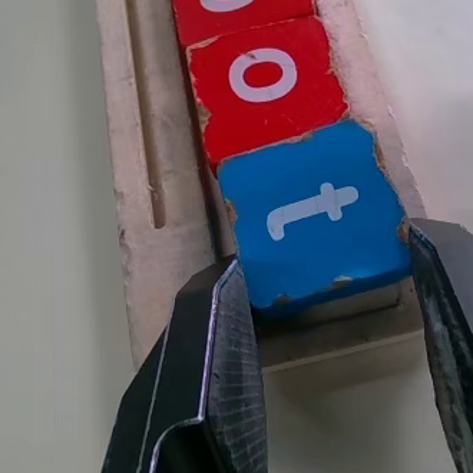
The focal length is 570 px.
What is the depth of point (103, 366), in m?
0.110
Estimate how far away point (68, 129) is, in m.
0.131
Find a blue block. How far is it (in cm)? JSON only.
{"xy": [317, 214], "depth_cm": 9.7}
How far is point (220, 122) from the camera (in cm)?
10.6
